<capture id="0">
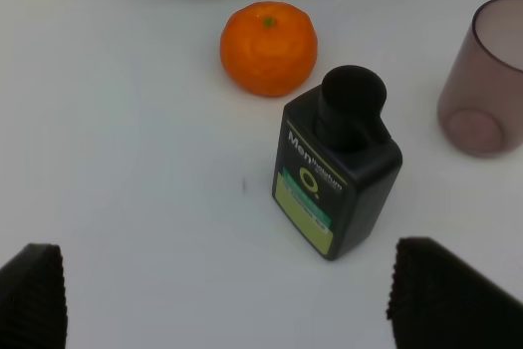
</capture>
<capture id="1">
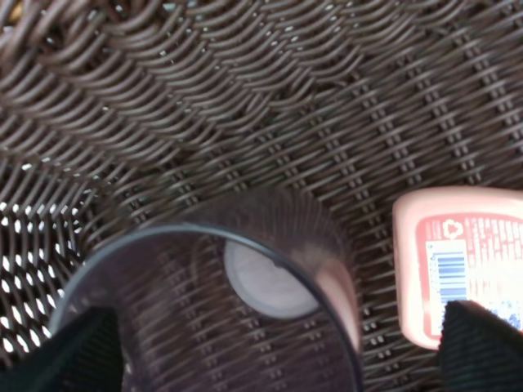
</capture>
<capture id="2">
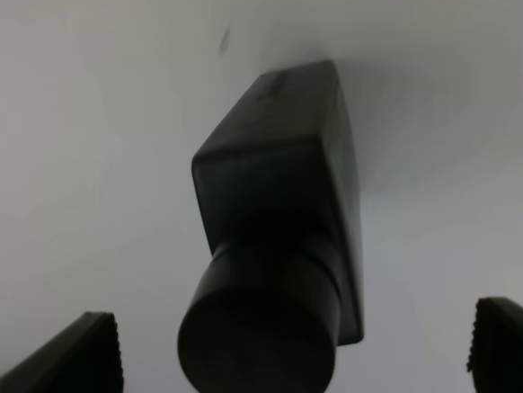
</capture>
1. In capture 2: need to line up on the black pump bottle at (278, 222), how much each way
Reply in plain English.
Approximately 0.6 cm left and 1.7 cm up.
